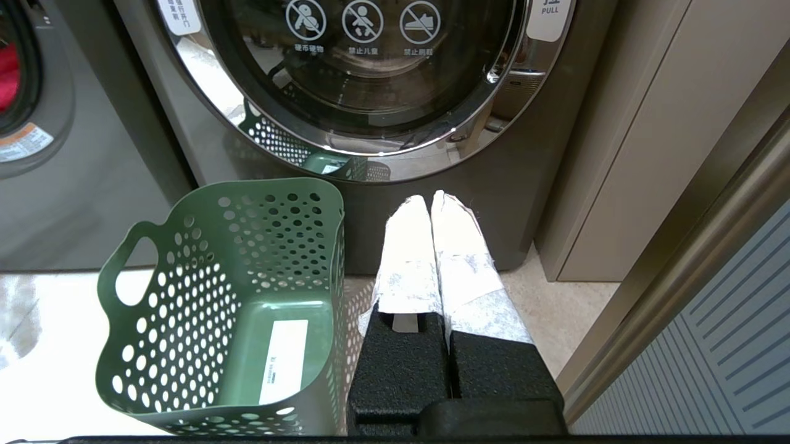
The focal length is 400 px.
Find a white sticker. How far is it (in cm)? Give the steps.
Position in the image: (281, 386)
Endpoints: (267, 358), (303, 365)
Span in the image = sqrt((303 - 267)^2 + (365 - 358)^2) = 37 px
Physical span ≈ 7.2 cm
Depth = focal length * physical span / span in the image = 400 * 7.2 / 37 = 77.8 cm
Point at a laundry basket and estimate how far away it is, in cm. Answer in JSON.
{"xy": [223, 356], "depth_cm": 73.6}
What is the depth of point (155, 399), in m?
0.536
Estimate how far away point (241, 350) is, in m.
0.770
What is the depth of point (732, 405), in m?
0.306
